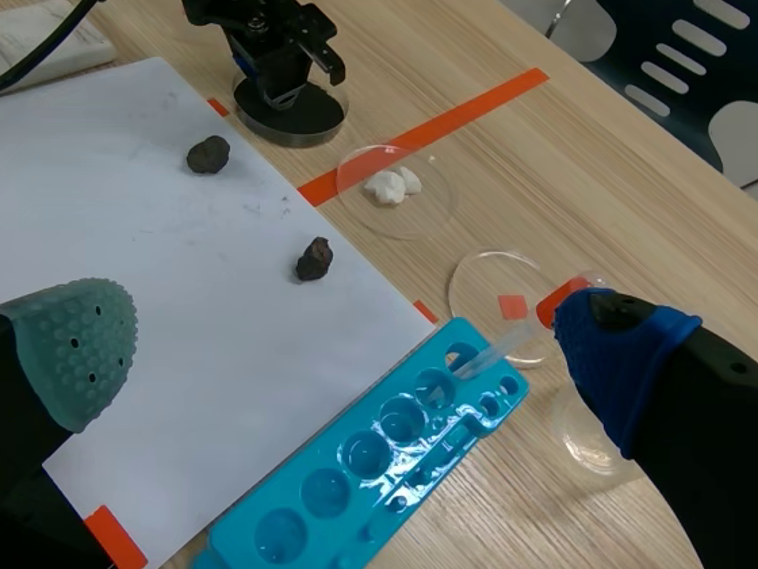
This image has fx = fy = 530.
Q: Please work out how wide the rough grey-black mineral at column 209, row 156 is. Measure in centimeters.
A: 2.5 cm
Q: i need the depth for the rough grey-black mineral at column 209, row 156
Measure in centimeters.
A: 34.3 cm
